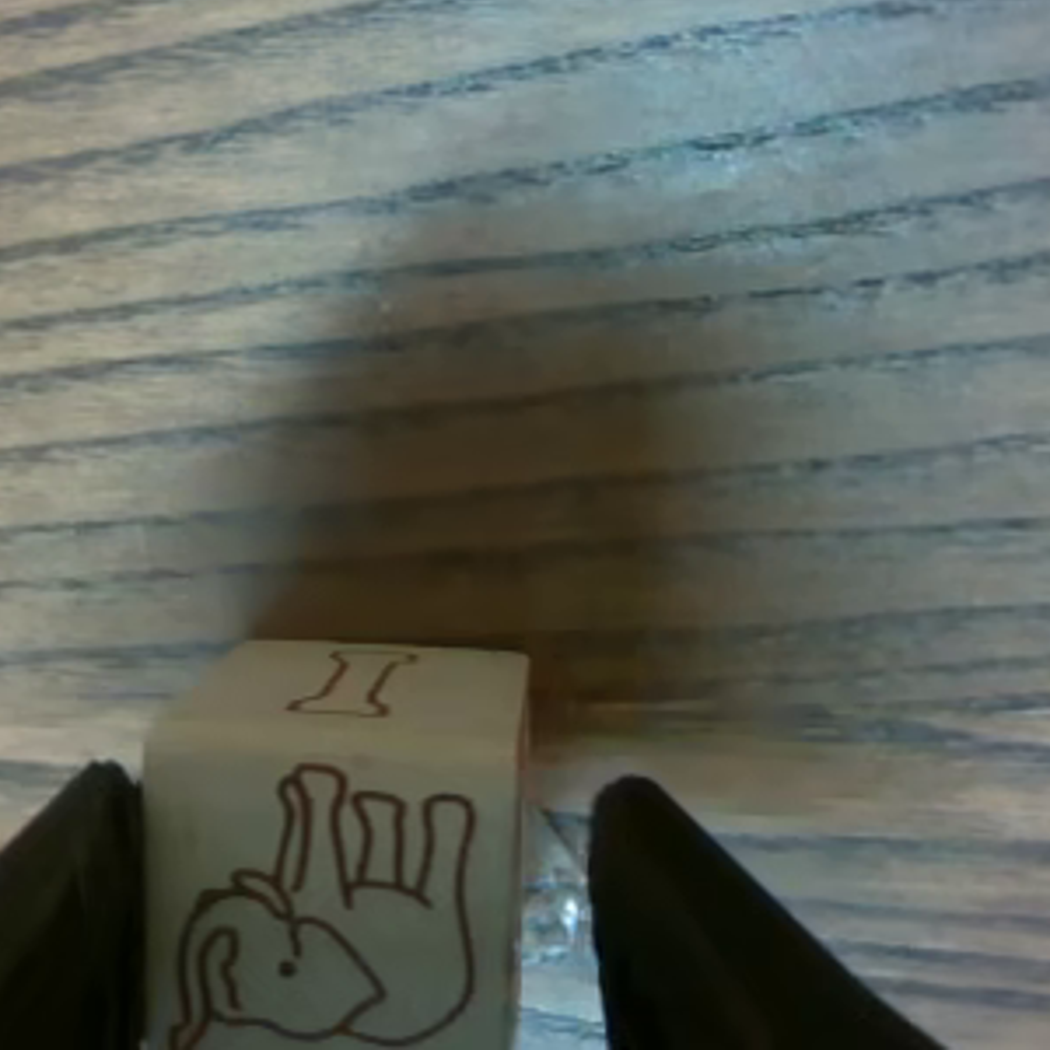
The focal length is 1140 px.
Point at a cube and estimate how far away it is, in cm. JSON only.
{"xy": [334, 757], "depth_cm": 8.4}
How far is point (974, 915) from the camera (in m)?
0.111
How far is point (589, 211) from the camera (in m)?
0.113
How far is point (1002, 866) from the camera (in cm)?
11.0
